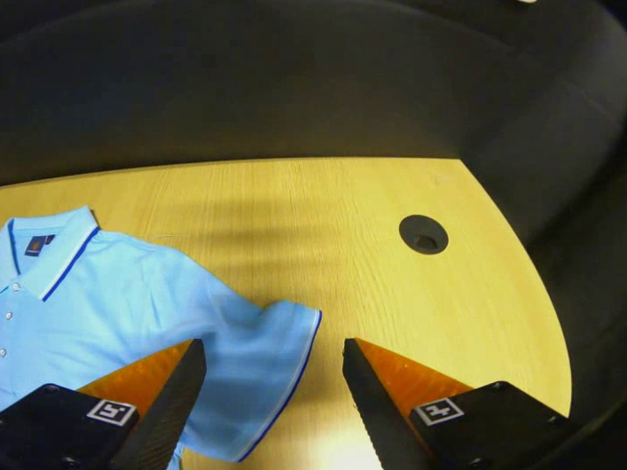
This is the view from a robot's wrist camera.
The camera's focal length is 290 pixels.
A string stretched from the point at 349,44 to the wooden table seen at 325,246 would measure 7.8 inches.
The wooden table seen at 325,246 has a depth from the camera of 9.8 inches.
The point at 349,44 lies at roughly 7.3 inches from the camera.
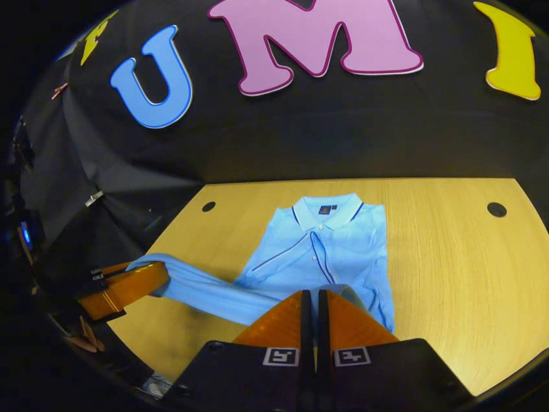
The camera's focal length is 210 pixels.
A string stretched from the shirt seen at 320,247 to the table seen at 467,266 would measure 11.5 inches.
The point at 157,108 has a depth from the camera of 17.7 inches.
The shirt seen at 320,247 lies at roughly 15.8 inches from the camera.
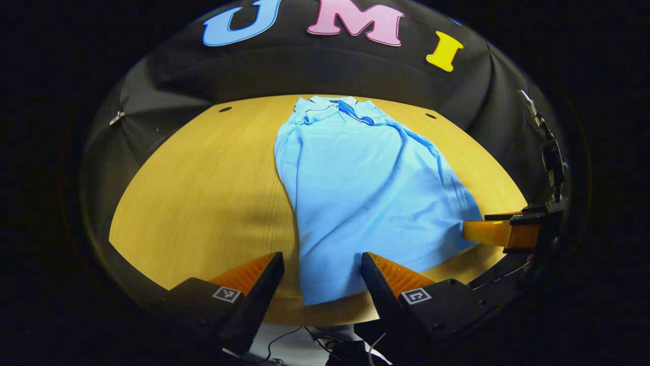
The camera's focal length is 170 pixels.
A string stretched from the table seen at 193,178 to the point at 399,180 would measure 12.9 inches.
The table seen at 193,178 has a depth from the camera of 8.2 inches.
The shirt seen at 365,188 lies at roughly 8.1 inches from the camera.
